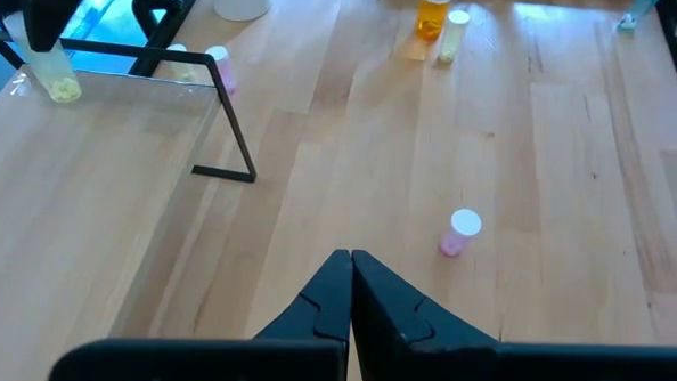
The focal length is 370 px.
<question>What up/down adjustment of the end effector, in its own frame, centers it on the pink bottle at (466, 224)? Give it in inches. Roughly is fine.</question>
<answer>down: 3 inches</answer>
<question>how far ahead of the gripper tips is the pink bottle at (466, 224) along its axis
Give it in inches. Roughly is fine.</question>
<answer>roughly 8 inches</answer>
